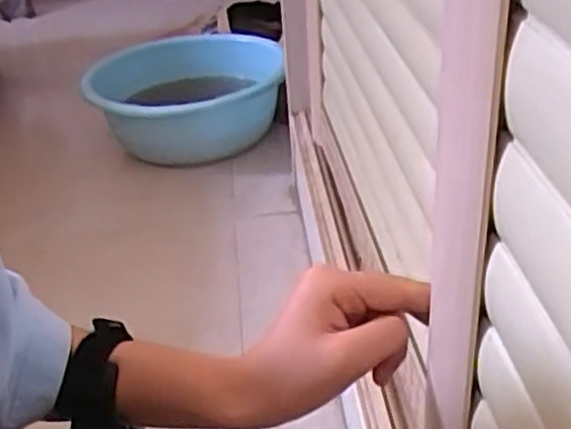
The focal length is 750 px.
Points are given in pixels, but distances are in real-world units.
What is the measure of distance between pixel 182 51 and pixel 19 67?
2.272 ft

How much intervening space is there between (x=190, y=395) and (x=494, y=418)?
5.98 inches

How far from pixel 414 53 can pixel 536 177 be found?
10.84 inches

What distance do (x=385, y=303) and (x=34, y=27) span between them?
2.060 meters

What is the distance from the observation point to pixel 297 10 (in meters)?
1.029

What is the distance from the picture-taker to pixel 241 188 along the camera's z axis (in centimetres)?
125.5

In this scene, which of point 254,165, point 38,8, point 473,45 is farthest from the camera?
point 38,8

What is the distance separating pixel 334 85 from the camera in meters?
0.913

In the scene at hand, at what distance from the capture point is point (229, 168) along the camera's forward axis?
131.5cm

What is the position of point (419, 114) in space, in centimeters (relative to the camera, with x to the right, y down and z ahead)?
(9.0, -6.6, 52.1)

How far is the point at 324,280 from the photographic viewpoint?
0.369 metres

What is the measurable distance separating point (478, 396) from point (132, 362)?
17.9 centimetres

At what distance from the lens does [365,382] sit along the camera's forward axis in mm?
638

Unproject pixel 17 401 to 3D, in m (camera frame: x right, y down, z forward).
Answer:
(-0.144, 0.100, 0.389)

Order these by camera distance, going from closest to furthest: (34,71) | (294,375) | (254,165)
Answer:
(294,375) < (254,165) < (34,71)

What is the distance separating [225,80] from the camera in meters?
1.502

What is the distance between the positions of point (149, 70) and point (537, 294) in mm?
1388

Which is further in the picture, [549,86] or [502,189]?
[502,189]

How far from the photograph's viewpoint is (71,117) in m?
2.026

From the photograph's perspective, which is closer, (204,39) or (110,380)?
(110,380)

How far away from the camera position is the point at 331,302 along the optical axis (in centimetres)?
36.6

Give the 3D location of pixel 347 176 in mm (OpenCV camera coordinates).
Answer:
(73, -44, 912)

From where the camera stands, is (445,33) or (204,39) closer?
(445,33)
